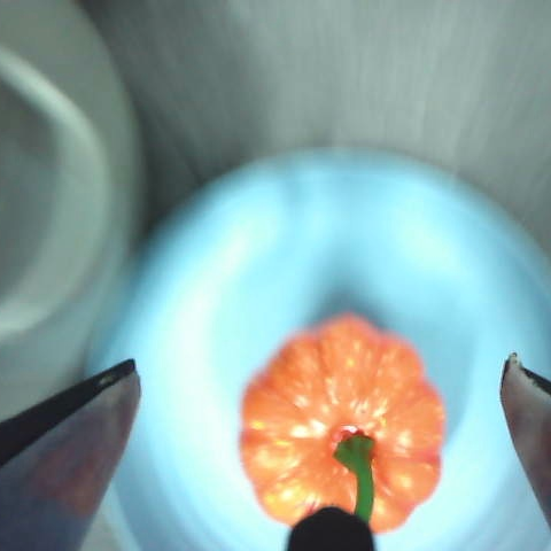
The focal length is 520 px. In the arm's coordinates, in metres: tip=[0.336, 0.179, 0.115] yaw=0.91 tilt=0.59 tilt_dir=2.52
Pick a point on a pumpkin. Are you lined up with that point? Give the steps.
Pumpkin: pixel (344, 419)
Going straight down, the gripper lands at: (324, 376)
Offset right in the image ≈ 0.007 m
Offset up in the image ≈ -0.014 m
Image right, in the arm's axes = (cos(yaw), sin(yaw)) = (cos(0.91), sin(0.91)) = (0.614, 0.790)
Image up, in the arm's axes = (-sin(yaw), cos(yaw)) = (-0.790, 0.614)
Move = offset right * image right + offset up * image up = 0.007 * (0.614, 0.790) + (-0.014) * (-0.790, 0.614) = (0.015, -0.003) m
Target = tip + move = (0.336, 0.179) + (0.015, -0.003) = (0.351, 0.176) m
Distance to move = sqrt(0.015^2 + (-0.003)^2) = 0.015 m
Lined up (within 0.02 m)? 0.015 < 0.02, so yes
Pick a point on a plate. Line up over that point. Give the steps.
Plate: pixel (486, 299)
Going straight down, the gripper lands at: (324, 376)
Offset right in the image ≈ 0.070 m
Offset up in the image ≈ 0.035 m
Image right, in the arm's axes = (cos(yaw), sin(yaw)) = (cos(0.91), sin(0.91)) = (0.614, 0.790)
Image up, in the arm's axes = (-sin(yaw), cos(yaw)) = (-0.790, 0.614)
Move = offset right * image right + offset up * image up = 0.070 * (0.614, 0.790) + 0.035 * (-0.790, 0.614) = (0.015, 0.077) m
Target = tip + move = (0.336, 0.179) + (0.015, 0.077) = (0.351, 0.256) m
Distance to move = sqrt(0.015^2 + 0.077^2) = 0.078 m
Already lined up (within 0.02 m)? 0.078 >= 0.02, so no
